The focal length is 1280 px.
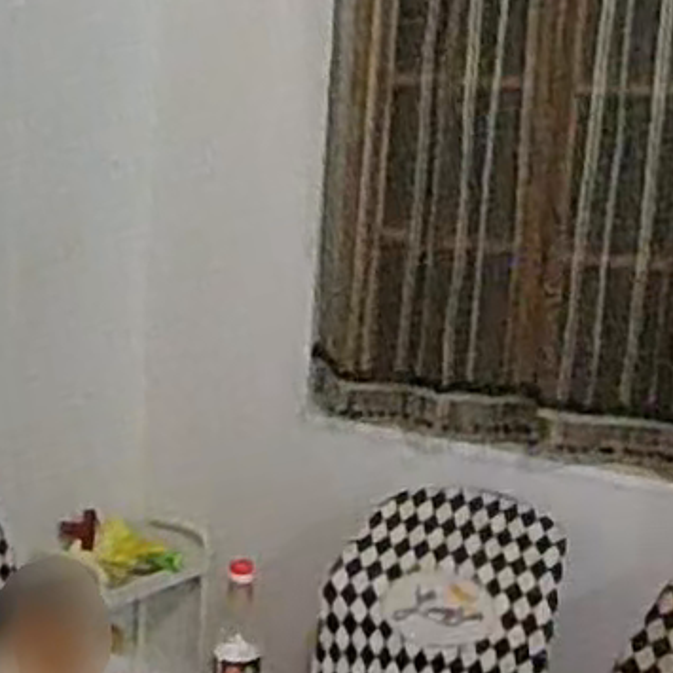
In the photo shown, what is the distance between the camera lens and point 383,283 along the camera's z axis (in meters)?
2.457

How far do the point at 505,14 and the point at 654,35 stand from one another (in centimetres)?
26.8

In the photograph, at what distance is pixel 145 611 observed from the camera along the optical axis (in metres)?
2.584

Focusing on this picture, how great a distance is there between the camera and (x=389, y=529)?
2343 mm

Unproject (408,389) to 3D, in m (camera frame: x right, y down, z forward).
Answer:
(0.138, 0.102, 2.447)

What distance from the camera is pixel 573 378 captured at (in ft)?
7.465

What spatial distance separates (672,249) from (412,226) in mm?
478

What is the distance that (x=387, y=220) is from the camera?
8.023ft

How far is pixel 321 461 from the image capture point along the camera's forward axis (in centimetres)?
254.8

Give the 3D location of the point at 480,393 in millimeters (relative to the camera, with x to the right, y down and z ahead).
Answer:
(267, 106, 2369)

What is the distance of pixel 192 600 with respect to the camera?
8.770ft

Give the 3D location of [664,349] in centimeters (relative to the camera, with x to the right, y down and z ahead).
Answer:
(57.3, 2.4, 224.7)

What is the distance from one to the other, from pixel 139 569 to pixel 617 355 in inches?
41.06

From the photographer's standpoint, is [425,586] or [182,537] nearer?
[425,586]

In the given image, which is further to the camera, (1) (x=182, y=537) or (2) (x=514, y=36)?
(1) (x=182, y=537)

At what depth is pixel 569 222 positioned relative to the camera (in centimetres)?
227.4

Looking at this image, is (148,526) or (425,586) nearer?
(425,586)

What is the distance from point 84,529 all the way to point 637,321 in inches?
45.65

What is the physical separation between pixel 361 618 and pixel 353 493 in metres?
0.325

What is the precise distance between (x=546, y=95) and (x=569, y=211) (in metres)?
0.210

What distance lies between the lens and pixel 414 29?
2384 millimetres
